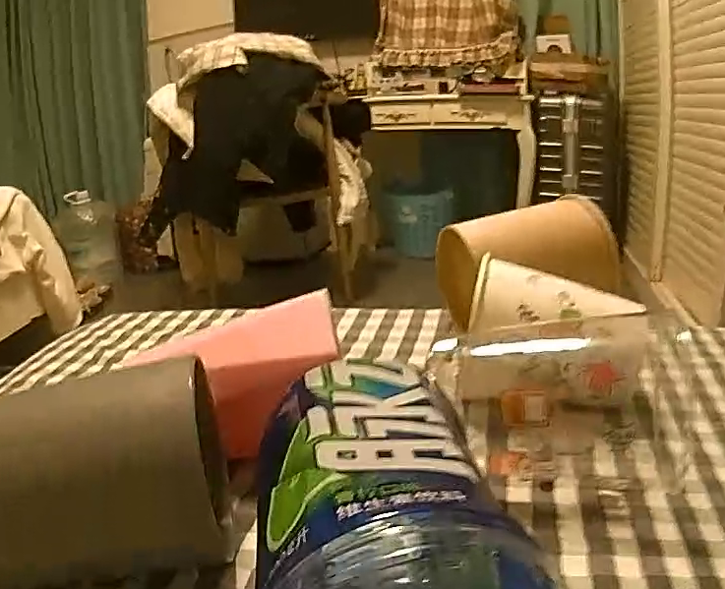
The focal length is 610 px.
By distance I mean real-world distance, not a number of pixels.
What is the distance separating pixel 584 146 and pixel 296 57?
3.722ft

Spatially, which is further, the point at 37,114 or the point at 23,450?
the point at 37,114

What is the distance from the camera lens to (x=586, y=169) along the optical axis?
222.3 cm

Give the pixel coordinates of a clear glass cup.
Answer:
[571, 408]

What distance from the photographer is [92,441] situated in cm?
16.6

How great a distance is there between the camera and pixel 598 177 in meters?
2.225

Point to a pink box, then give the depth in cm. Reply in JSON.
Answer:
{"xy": [268, 360], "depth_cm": 23.2}

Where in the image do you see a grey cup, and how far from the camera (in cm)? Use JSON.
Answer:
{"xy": [70, 477], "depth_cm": 16.1}

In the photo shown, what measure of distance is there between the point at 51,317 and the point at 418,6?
1954 millimetres

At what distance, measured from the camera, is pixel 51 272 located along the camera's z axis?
1.491 metres

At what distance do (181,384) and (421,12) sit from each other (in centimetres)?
264.3

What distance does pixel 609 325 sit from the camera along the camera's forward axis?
0.244 meters

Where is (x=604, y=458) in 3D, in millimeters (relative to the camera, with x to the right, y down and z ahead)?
(100, 65, 229)

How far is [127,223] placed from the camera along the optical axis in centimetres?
283.2

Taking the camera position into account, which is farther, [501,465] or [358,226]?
[358,226]

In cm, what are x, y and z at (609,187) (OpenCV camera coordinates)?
(95.4, -45.9, 223.5)

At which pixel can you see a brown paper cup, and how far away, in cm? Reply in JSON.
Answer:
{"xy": [533, 246], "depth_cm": 32.8}

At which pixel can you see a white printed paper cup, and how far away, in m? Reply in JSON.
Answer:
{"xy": [552, 315], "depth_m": 0.255}

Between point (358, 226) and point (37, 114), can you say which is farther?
point (37, 114)

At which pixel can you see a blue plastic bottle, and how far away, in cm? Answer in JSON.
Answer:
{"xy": [403, 576], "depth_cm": 10.2}

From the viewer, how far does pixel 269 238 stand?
2572 mm

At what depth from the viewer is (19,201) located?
4.675 ft

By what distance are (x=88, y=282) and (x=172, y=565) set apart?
8.530 ft
